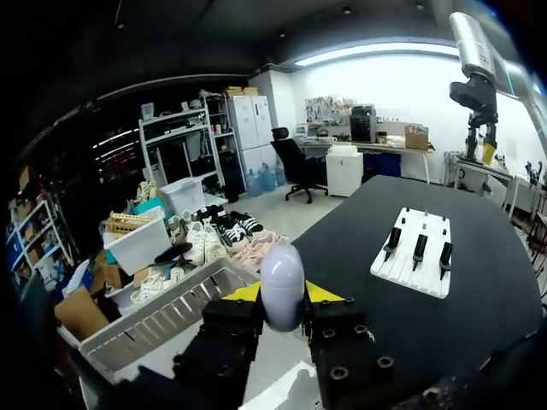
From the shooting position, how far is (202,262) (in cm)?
68.5

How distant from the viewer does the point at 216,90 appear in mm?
2905

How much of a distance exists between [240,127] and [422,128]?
2948mm

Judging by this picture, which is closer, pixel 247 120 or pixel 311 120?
pixel 247 120

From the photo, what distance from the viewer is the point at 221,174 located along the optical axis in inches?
117.33

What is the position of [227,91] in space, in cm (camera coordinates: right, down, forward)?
(-110.1, -233.1, 269.4)

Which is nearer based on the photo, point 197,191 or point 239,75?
point 197,191

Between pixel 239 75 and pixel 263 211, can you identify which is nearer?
pixel 263 211

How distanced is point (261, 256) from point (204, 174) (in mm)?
2662

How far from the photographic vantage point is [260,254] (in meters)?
0.646

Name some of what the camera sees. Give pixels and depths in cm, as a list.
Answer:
- white slotted box (161, 318): 18.9 cm
- pale lilac egg-shaped earbud case (282, 277): 8.9 cm

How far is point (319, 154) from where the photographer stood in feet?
11.977

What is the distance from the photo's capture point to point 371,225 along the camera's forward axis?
1.403 ft

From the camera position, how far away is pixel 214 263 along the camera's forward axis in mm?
258

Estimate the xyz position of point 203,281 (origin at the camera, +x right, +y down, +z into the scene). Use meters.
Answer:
(-0.127, 0.102, 0.244)

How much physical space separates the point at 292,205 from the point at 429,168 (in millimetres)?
2438

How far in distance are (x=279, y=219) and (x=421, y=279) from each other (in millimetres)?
2011

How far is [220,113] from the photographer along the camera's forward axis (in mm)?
2886
